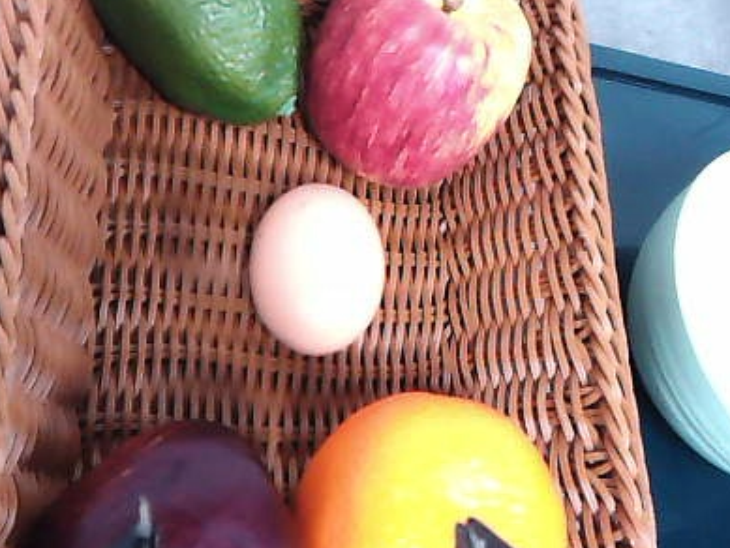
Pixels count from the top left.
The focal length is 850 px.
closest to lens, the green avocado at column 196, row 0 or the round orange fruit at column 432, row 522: round orange fruit
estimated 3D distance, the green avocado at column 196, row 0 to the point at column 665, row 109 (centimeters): 24.6
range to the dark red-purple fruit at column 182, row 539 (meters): 0.197
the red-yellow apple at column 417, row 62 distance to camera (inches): 10.6
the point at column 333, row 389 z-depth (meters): 0.296
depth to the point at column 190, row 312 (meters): 0.285
